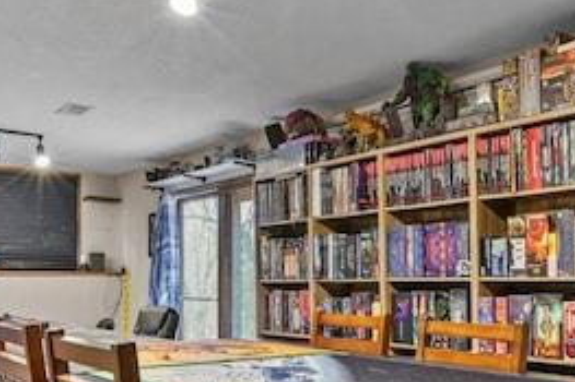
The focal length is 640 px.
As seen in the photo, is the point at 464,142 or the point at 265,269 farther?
the point at 265,269

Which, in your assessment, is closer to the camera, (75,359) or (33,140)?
(75,359)

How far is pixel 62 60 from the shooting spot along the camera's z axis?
3404 mm

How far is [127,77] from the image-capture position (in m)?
3.74

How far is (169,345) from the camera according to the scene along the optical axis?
8.00 ft

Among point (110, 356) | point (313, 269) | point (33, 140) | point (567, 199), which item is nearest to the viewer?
point (110, 356)

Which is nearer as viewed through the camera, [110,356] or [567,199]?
[110,356]

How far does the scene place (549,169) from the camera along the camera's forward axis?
313 centimetres

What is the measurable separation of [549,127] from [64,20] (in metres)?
2.28

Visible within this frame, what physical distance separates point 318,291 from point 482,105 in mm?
1489

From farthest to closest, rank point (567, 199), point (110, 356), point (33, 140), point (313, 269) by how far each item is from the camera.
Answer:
point (33, 140)
point (313, 269)
point (567, 199)
point (110, 356)

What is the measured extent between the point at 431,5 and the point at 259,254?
7.15 ft

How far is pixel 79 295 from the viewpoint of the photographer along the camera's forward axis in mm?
6367

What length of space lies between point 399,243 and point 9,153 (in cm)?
372

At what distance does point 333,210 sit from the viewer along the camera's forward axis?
404 cm

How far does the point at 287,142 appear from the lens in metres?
4.39

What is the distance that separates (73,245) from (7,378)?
5.12 metres

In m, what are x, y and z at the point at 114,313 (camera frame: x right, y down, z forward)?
(-1.87, 1.32, 6.56)

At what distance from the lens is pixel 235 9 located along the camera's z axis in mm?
2916

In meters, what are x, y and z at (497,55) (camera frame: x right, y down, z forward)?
(1.08, -0.69, 3.64)

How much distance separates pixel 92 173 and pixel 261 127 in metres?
2.54

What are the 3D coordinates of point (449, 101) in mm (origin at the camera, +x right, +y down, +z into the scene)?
(841, -455, 3622)

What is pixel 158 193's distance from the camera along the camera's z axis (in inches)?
246
